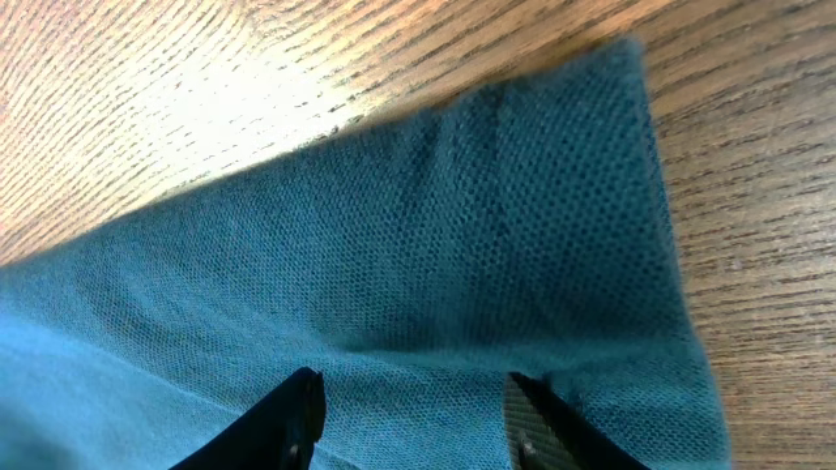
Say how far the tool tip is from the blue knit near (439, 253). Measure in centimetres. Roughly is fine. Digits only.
3
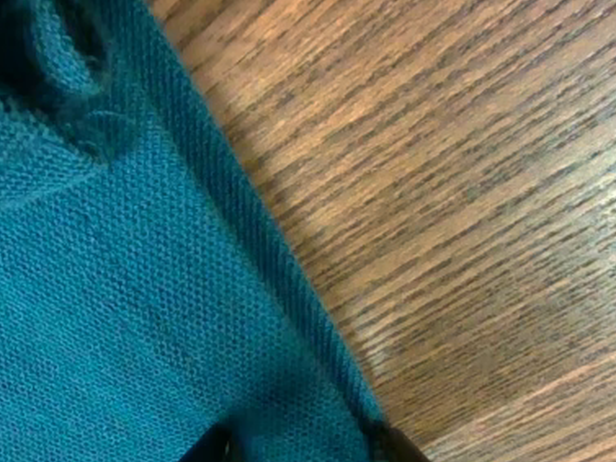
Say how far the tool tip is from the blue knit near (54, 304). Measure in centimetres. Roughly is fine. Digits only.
5
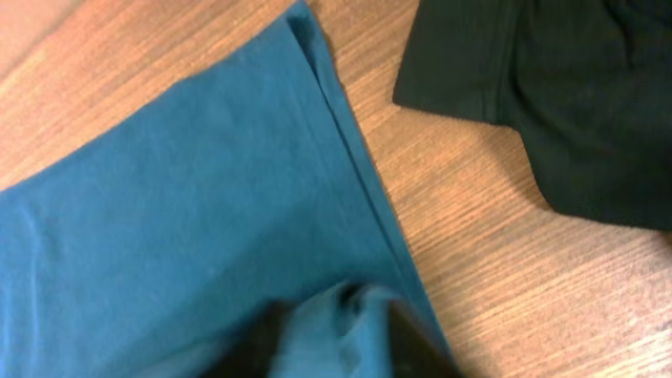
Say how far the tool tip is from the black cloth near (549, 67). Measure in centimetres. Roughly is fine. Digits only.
18
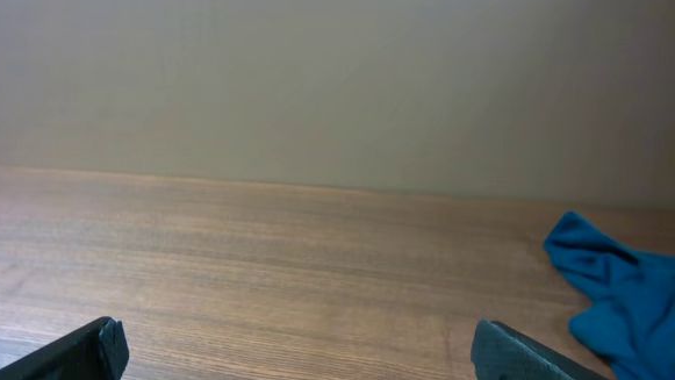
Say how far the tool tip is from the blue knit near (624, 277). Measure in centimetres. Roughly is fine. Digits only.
44
